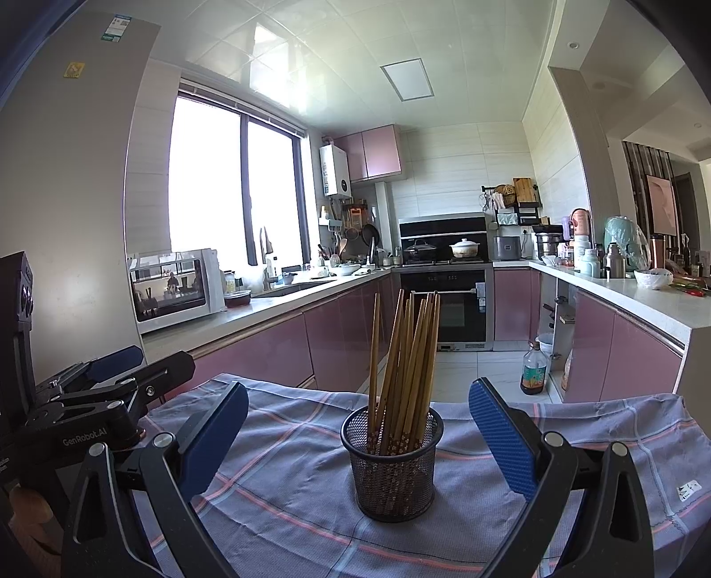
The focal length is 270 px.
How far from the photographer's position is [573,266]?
4.442ft

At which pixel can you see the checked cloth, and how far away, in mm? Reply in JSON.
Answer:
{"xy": [285, 511], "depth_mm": 220}

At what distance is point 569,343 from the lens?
1.321 meters

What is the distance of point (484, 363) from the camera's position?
203.4 centimetres

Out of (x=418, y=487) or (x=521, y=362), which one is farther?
(x=521, y=362)

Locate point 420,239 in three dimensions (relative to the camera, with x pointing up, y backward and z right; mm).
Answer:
(686, -2653, 641)

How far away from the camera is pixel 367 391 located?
1.870 metres

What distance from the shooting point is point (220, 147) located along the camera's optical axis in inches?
57.30

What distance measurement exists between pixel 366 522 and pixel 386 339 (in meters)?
2.195

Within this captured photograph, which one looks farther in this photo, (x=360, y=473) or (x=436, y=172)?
(x=436, y=172)

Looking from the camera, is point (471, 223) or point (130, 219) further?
point (471, 223)

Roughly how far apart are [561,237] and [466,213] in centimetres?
112.7

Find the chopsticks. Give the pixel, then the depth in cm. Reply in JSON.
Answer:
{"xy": [402, 356], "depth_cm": 26.9}

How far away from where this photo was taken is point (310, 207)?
2392 mm

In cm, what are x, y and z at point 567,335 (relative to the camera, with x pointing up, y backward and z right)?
(-17.5, -132.5, 131.2)

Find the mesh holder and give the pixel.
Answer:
(393, 467)

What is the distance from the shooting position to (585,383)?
0.863 meters

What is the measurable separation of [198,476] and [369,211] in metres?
3.078

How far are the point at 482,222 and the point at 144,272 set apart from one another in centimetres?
270.7

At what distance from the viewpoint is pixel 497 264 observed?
2.059 metres
